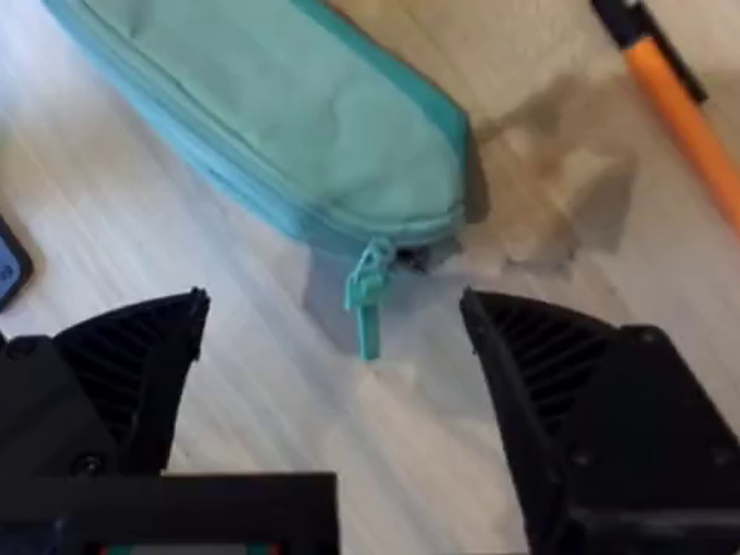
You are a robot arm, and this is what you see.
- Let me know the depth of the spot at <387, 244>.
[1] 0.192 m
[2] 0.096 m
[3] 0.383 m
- [1]
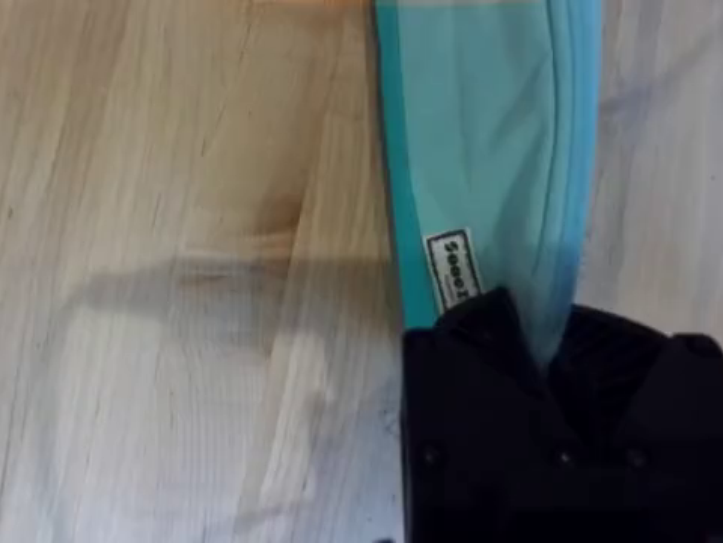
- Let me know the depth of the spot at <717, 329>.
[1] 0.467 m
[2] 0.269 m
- [2]
